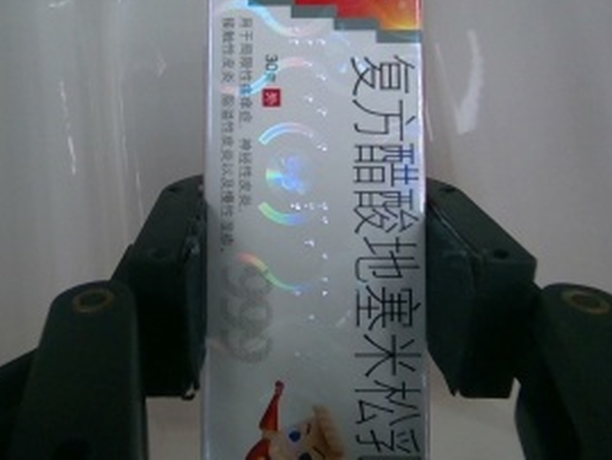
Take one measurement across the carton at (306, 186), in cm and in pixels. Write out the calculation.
True size ≈ 3.9 cm
Edge pixels: (205, 186), (424, 186)
Size in the image = 424 - 205 = 219 px
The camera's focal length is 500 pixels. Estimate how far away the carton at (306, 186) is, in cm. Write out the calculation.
Depth = focal length · true size / size in the image = 500 · 3.9 / 219 = 8.9 cm
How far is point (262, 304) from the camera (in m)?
0.085
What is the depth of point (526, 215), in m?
0.246
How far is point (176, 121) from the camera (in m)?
0.238
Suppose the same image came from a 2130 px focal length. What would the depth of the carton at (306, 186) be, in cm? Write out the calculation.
Depth = focal length · true size / size in the image = 2130 · 3.9 / 219 = 37.9 cm
